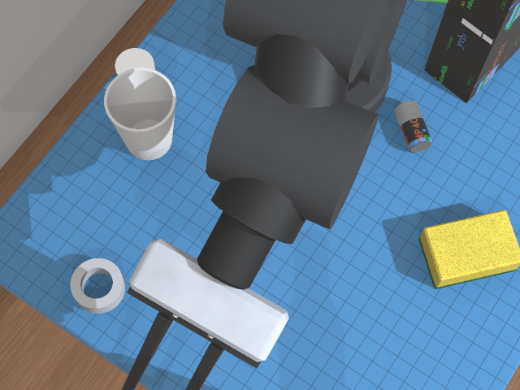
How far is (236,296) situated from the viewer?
78.0cm

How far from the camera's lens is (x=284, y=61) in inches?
29.15

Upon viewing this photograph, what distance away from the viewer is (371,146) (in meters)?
1.025

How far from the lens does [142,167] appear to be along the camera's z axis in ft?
3.324

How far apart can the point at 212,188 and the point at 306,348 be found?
195 millimetres

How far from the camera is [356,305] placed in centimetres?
95.9

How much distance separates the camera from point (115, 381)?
154.4 centimetres

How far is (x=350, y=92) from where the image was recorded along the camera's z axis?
3.313 ft

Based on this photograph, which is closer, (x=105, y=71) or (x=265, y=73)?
(x=265, y=73)

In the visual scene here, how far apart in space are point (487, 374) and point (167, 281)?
34.9 centimetres

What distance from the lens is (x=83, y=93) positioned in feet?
5.709

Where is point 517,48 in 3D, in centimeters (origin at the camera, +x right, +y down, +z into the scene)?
(28.8, -16.4, 106.4)

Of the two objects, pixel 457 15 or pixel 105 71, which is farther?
pixel 105 71

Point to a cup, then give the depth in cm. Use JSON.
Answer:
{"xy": [141, 110], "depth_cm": 101.3}

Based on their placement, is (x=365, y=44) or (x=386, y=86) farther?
(x=386, y=86)

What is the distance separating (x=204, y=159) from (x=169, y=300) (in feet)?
0.857

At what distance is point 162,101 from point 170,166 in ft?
0.231

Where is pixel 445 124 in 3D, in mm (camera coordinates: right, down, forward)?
(202, -76, 1036)
